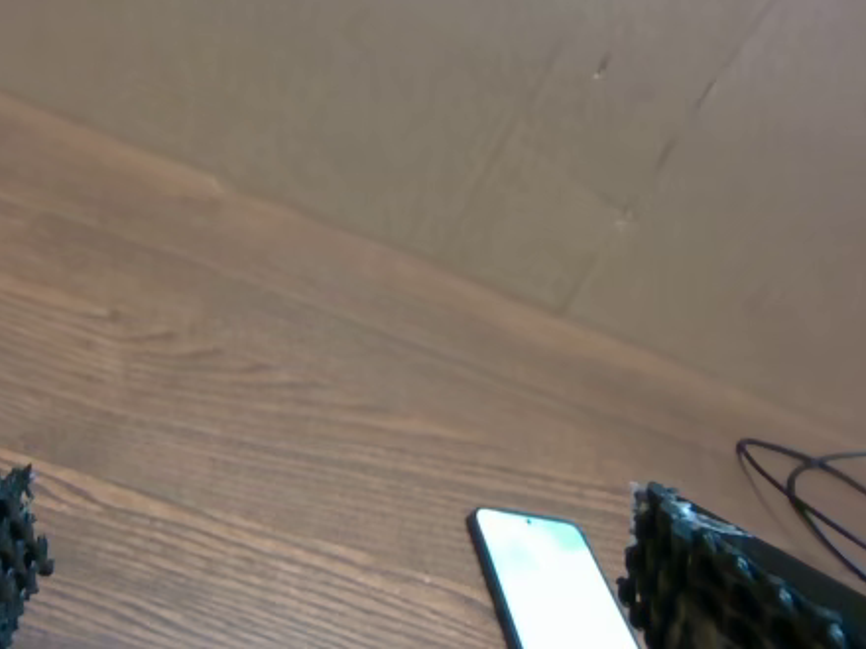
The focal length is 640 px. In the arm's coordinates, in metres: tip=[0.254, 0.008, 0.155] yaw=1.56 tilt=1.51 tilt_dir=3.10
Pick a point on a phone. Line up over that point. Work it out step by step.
Phone: pixel (556, 600)
Going straight down, the gripper lands: below the picture
Error right in the picture ≈ 0.192 m
Error up in the picture ≈ 0.140 m
Picture right, in the arm's axes = (cos(yaw), sin(yaw)) = (cos(1.56), sin(1.56)) = (0.011, 1.000)
Picture up, in the arm's axes = (-sin(yaw), cos(yaw)) = (-1.000, 0.011)
Move = error right · picture right + error up · picture up = 0.192 · (0.011, 1.000) + 0.140 · (-1.000, 0.011) = (-0.138, 0.194) m
New position = tip + move = (0.254, 0.008) + (-0.138, 0.194) = (0.116, 0.202) m
Length of the move = √((-0.138)² + 0.194²) = 0.238 m
Lined up before the move (within 0.02 m)? 0.238 ≥ 0.02, so no
